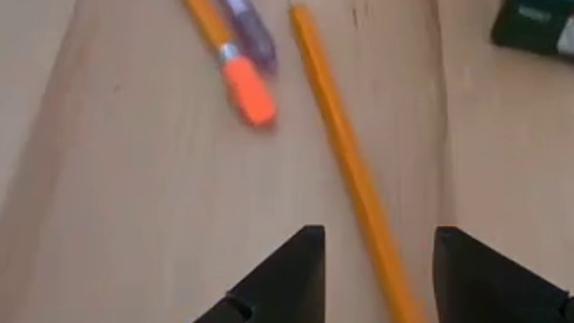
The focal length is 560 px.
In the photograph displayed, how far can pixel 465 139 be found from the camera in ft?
0.58

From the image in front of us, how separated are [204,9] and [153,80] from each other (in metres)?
0.03

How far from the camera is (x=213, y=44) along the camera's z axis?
0.20m

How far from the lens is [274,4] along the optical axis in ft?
0.70

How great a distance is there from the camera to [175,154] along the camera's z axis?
183 millimetres

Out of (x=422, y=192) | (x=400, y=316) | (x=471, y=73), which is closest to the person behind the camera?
(x=400, y=316)

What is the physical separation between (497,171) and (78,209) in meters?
0.13

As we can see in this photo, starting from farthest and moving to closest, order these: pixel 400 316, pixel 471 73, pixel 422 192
1. pixel 471 73
2. pixel 422 192
3. pixel 400 316

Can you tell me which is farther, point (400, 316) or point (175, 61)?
point (175, 61)

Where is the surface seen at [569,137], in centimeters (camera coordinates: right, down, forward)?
(9.2, -0.8, 17.5)

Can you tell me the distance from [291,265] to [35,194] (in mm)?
122

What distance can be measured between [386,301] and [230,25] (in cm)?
11.3

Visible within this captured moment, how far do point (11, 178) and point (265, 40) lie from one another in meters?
0.09

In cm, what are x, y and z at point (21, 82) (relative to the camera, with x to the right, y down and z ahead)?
(-9.1, -2.8, 20.1)

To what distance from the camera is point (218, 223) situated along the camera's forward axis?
170 mm

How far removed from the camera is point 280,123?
18.6 cm

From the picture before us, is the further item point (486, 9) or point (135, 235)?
point (486, 9)

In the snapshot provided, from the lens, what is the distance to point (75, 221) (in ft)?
0.57

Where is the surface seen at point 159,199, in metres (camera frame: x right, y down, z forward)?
(-0.038, 0.012, 0.175)

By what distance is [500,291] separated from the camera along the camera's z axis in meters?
0.07

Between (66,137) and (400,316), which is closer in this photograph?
(400,316)

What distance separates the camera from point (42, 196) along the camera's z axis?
0.18 m

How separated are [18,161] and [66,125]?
18 mm
